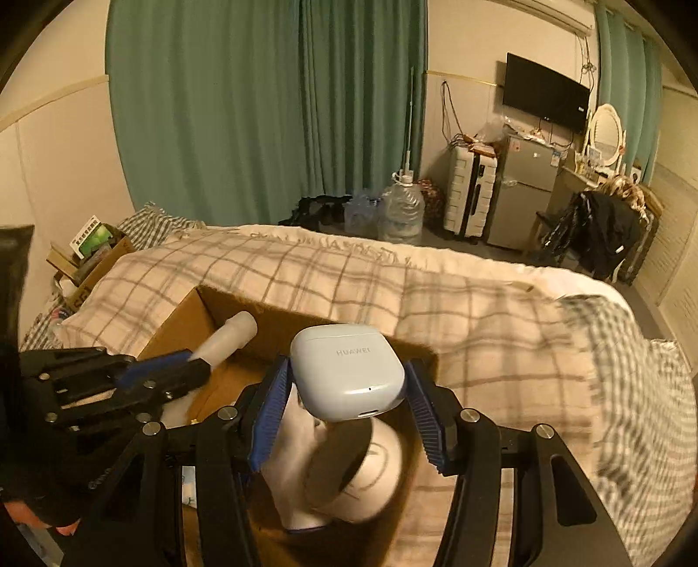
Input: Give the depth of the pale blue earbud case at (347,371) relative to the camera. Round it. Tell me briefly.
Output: 10 cm from the camera.
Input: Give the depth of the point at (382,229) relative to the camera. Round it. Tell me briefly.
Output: 163 cm from the camera.
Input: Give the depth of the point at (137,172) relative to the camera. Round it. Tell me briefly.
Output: 65 cm from the camera.
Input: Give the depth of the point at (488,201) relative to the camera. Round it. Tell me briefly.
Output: 149 cm from the camera.
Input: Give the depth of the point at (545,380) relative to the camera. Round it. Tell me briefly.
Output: 19 cm from the camera.
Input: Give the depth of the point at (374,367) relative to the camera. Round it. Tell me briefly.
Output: 11 cm from the camera.
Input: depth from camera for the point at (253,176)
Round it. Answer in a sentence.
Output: That's 141 cm.
